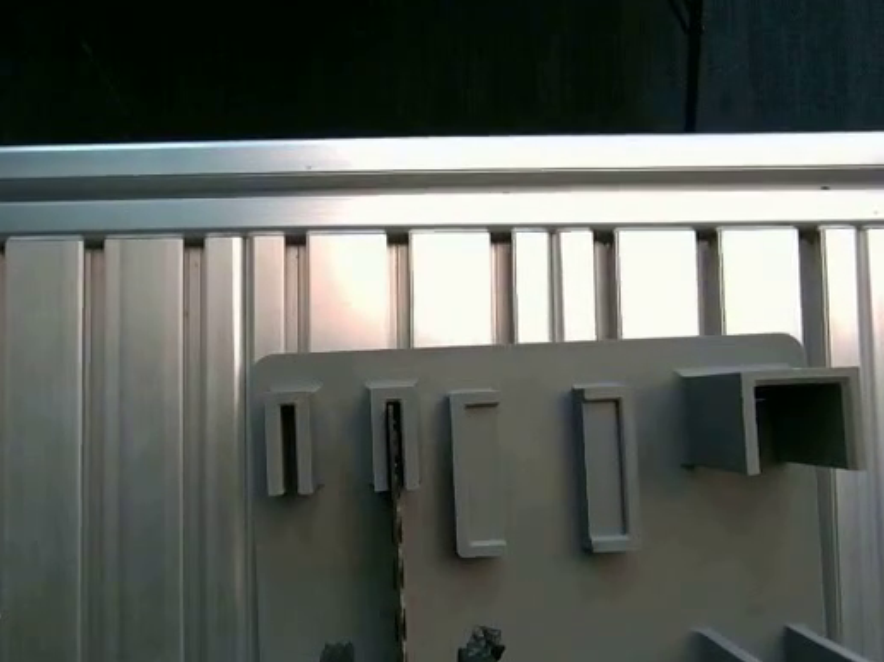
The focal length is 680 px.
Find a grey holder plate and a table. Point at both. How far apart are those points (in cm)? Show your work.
Grey holder plate: at (558, 618), depth: about 25.0 cm
Table: at (62, 466), depth: about 25.9 cm
Gap across the image: about 19.5 cm
Depth gap = 25.9 - 25.0 = 0.9 cm
Total distance = sqrt(gap across the image^2 + depth gap^2) = sqrt(19.5^2 + 0.9^2) = 19.5 cm
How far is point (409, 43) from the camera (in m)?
1.063
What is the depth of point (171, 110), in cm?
106.4
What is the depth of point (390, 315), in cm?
26.1
